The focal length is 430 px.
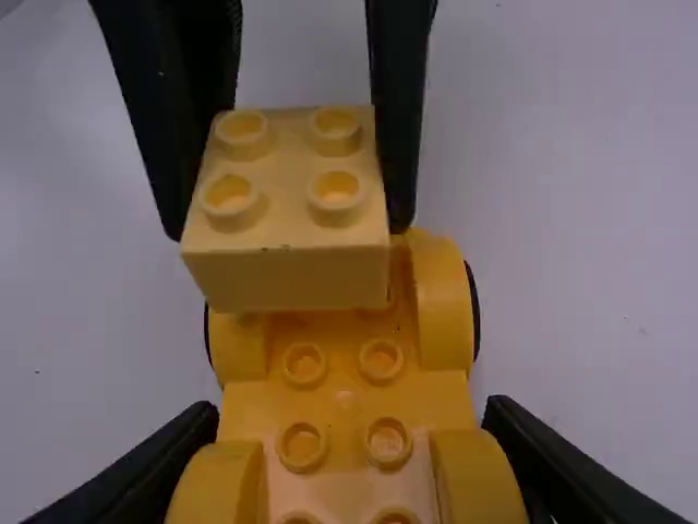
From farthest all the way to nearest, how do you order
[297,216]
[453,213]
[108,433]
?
[453,213]
[108,433]
[297,216]

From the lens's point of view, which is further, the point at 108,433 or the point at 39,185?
the point at 39,185

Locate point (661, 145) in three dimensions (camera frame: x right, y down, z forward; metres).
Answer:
(0.114, -0.045, 0.156)

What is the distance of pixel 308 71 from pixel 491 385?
0.172 metres

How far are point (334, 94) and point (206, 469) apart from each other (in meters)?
0.169

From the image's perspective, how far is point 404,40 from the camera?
0.209ft

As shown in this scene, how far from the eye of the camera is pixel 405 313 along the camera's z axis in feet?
0.299

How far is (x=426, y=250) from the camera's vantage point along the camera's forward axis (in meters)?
0.091

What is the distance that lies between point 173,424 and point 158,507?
0.047ft

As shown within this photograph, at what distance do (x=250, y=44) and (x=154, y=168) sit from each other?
0.196 metres

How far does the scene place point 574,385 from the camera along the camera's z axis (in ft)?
0.342

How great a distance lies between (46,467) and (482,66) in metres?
0.220

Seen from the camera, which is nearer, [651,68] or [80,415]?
[80,415]

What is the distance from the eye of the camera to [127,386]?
0.114m

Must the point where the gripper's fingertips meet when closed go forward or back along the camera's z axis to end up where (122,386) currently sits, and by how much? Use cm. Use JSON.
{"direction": "forward", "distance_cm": 1.9}

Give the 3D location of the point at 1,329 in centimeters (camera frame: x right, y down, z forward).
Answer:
(-10.6, 1.9, 12.8)

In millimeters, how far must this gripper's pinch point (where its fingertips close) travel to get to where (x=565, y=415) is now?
50

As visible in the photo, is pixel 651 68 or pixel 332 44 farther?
pixel 332 44

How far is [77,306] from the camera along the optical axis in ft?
0.431

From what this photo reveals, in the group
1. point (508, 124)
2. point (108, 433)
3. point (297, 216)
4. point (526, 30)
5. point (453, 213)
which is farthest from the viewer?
point (526, 30)

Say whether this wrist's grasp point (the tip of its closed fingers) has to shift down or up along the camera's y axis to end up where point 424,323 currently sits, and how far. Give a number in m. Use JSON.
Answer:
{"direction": "up", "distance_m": 0.024}

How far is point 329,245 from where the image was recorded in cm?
6.5

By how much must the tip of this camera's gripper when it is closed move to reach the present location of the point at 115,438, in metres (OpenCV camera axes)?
(-0.059, 0.008, 0.010)

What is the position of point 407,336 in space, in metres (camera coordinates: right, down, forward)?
(0.012, 0.014, 0.089)

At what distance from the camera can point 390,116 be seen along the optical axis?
0.067 meters

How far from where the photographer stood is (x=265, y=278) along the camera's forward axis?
6.9cm

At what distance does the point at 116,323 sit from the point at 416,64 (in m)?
0.111
